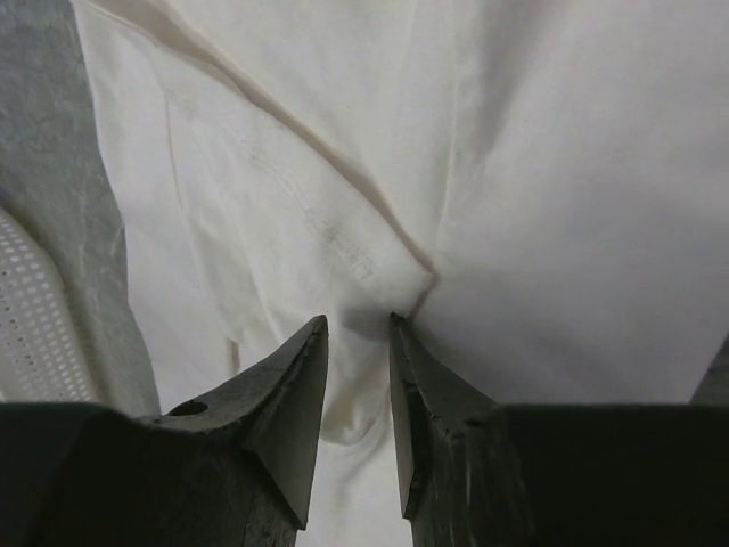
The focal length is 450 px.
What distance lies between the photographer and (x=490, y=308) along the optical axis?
5.38 inches

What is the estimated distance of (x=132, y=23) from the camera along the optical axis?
0.18 m

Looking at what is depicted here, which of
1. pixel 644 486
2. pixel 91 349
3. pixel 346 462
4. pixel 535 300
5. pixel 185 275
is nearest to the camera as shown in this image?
pixel 644 486

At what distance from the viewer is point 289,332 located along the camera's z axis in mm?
193

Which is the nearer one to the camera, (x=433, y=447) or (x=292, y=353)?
(x=433, y=447)

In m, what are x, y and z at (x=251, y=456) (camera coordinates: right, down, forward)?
(-0.017, 0.026, 0.062)

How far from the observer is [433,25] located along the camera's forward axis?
103mm

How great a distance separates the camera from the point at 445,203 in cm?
12.8

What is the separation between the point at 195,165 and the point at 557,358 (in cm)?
16.5

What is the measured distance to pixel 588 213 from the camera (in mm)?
105

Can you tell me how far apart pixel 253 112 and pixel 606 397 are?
5.71 inches

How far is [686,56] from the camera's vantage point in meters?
0.08

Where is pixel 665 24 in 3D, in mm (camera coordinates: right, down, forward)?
(52, -44, 79)

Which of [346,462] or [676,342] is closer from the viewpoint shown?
[676,342]

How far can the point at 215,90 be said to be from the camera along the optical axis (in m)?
0.16

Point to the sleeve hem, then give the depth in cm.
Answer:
(332, 228), 15.7 cm

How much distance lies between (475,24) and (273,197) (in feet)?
0.32

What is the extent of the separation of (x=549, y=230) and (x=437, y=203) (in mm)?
33
